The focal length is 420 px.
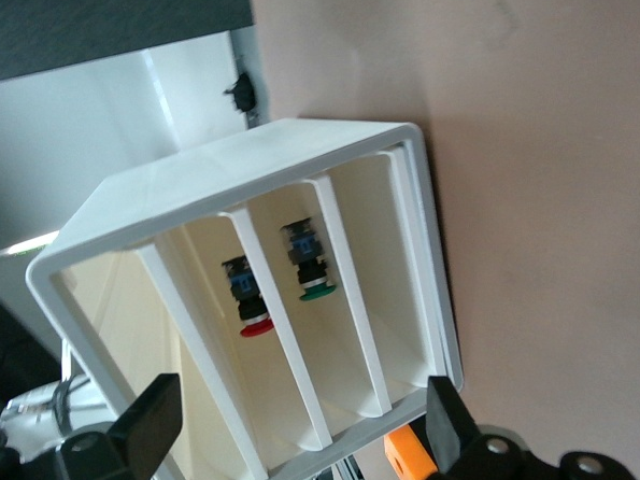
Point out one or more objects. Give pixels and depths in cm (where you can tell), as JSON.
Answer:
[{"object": "green-capped button", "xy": [314, 284], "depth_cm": 41.6}, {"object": "drawer fronts", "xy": [273, 334]}, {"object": "red-capped button", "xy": [254, 319], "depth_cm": 40.4}]

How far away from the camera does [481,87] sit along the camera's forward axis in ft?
0.853

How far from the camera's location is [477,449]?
10.3cm

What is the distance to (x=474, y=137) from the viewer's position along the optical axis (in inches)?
11.12

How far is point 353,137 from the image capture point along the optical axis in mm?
327

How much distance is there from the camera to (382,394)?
1.327ft

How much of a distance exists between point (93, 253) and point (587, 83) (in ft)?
0.969

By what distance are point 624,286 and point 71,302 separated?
0.333 metres

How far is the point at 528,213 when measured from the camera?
25.9 cm

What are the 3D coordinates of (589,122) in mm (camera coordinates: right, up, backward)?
(133, 58, -200)

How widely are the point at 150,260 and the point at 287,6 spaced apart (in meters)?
0.388

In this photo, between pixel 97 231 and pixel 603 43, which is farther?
pixel 97 231

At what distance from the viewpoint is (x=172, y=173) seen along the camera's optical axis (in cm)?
42.6

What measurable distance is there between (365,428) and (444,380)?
11.93 inches

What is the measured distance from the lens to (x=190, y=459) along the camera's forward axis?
37.8 cm

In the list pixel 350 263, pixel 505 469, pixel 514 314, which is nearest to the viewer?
pixel 505 469

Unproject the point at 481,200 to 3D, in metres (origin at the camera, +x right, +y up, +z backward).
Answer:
(0.117, 0.029, -0.300)

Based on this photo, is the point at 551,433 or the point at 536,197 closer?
the point at 536,197
